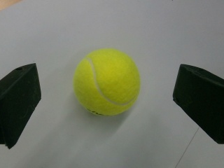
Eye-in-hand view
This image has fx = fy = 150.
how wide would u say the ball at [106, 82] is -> about 62 mm
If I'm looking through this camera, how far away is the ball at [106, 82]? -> about 123 mm
